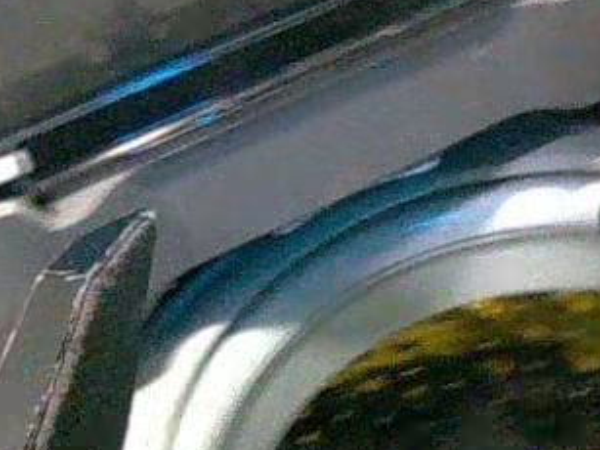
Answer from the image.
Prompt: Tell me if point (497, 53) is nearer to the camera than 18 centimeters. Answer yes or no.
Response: No

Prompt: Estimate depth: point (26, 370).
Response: About 7.6 centimeters

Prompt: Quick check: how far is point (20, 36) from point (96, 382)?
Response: About 31.7 centimeters

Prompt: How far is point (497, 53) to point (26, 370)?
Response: About 38.3 centimeters

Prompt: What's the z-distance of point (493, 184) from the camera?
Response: About 49.5 centimeters

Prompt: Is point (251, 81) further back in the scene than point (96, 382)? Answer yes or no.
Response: Yes

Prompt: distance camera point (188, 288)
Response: About 45.3 centimeters

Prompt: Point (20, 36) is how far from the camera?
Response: About 36.3 centimeters

